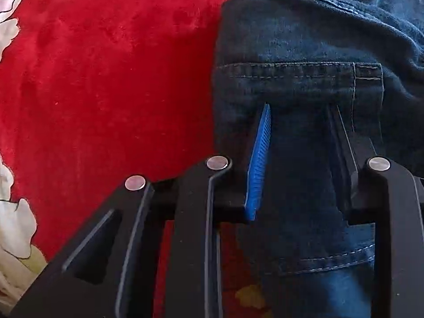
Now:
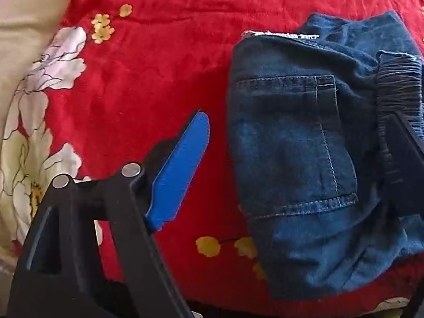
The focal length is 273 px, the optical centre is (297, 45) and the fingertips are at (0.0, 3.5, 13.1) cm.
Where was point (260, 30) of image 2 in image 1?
out of view
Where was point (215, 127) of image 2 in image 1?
[194, 124]
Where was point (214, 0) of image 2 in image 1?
out of view
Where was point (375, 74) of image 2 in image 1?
out of view
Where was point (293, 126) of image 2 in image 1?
[315, 136]
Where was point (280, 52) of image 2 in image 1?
[296, 15]
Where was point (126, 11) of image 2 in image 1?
out of view
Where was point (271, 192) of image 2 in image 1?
[292, 231]
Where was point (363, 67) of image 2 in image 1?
[416, 48]
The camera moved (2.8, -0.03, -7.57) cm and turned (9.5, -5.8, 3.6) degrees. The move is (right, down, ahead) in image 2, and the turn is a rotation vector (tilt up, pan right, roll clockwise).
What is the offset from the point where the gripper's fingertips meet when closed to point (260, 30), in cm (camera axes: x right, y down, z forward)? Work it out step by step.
Match in image 1: out of view, so can't triangulate
Estimated depth ≈ 27.4 cm
Right of the camera = (x - centre x) · depth / focal length = (260 - 297) · 27.4 / 273 = -3.7 cm
Down from the camera = (y - centre y) · depth / focal length = (30 - 45) · 27.4 / 273 = -1.5 cm
Offset = (right, down, depth) - fingertips = (-3.7, -1.5, 27.4) - (0.0, 3.5, 13.1) = (-3.7, -5.0, 14.3) cm
Would closing now pinch that exact spot? no
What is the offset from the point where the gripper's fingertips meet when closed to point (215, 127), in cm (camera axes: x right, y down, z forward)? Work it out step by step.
Match in image 1: (194, 124)
Lens distortion: large, but it mostly cancels out here
With the camera's turn undone = (194, 124) rotated by (-9.5, 5.8, -3.6) degrees = (226, 178)
Parallax in y = 178 - 127 = 51 px
Pixels from centre = 178 - 45 = 133 px
Depth = (focal length · move down - pixels from centre · move ahead) / parallax = (273 · (-0.03) - 133 · (-7.57)) / 51 = (-8.19 - (-1006.81)) / 51 = 998.62 / 51 = 19.6 cm
Right of the camera ≈ -6.3 cm
Down from the camera ≈ 6.4 cm
Offset = (right, down, depth) - fingertips = (-6.3, 6.4, 19.6) - (0.0, 3.5, 13.1) = (-6.3, 2.9, 6.5) cm
Would closing now pinch that exact spot? no
